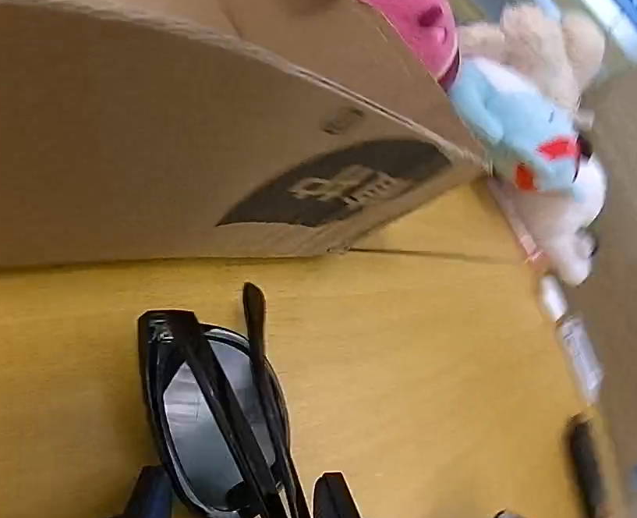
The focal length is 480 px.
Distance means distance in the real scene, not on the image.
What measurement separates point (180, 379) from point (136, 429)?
19 millimetres

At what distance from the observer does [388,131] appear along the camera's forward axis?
0.122 metres

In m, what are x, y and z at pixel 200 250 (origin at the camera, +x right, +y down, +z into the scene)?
(-0.039, -0.003, 0.155)

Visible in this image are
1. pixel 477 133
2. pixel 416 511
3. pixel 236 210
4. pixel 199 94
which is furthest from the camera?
pixel 477 133

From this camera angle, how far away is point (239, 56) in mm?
77

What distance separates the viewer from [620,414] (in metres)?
0.575

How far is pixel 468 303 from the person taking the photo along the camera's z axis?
34.2 centimetres

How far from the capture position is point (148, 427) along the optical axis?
0.402 ft

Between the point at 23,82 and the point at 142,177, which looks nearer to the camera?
the point at 23,82

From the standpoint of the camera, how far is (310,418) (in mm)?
172

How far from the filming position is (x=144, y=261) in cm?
15.1

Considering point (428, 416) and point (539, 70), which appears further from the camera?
point (539, 70)

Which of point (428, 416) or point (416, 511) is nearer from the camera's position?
point (416, 511)

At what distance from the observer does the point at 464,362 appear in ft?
0.961

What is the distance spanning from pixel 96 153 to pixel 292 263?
5.14 inches

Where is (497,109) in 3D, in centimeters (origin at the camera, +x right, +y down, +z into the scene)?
(18.5, -15.8, 45.1)

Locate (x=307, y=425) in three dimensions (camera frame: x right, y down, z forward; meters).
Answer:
(-0.003, 0.061, 0.170)

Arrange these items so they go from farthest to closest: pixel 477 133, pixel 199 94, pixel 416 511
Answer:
1. pixel 477 133
2. pixel 416 511
3. pixel 199 94

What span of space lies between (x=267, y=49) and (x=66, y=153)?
0.212 m

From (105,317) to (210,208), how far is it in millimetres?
45

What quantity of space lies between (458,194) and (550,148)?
10.9 cm

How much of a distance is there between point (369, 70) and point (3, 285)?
0.622 ft

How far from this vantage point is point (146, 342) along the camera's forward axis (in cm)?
11.9
